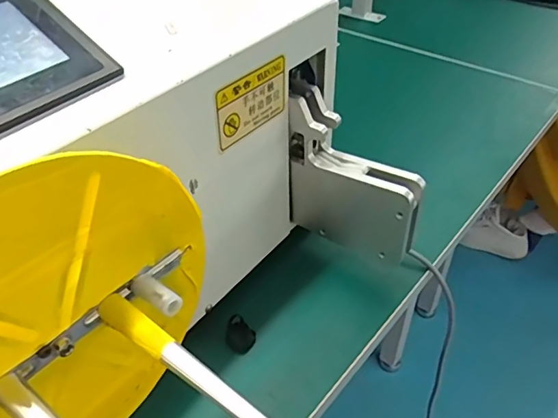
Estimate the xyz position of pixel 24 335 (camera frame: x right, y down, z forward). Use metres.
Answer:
(-0.120, 0.060, 0.237)

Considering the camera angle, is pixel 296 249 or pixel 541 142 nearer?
pixel 296 249

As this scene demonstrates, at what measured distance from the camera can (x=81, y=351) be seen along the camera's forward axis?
0.28 metres

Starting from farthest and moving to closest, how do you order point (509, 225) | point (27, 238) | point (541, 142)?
point (509, 225), point (541, 142), point (27, 238)

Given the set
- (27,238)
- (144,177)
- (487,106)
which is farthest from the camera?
(487,106)

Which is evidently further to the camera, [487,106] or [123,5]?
[487,106]

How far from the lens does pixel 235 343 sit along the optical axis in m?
0.44

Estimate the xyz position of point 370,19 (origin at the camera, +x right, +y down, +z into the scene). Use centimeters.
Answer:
(17.7, -36.5, 97.3)

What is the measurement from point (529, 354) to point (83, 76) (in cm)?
147.0

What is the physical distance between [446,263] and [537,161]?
0.39 m

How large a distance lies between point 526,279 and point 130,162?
1394 millimetres

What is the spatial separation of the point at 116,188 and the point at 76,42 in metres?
0.11

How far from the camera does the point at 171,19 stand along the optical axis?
0.34 metres

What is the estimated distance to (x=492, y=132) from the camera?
706 millimetres

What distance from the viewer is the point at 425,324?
3.859 feet

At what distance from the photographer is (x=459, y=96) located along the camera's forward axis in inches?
29.00

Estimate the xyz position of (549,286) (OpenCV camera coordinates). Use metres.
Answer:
(0.735, 0.211, 1.373)

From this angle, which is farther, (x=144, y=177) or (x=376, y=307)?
(x=376, y=307)

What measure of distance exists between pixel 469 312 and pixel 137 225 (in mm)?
1369

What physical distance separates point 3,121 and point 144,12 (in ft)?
0.43

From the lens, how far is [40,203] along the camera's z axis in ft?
0.71

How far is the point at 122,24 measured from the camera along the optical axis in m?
0.33

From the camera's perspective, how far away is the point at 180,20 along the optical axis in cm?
34.6
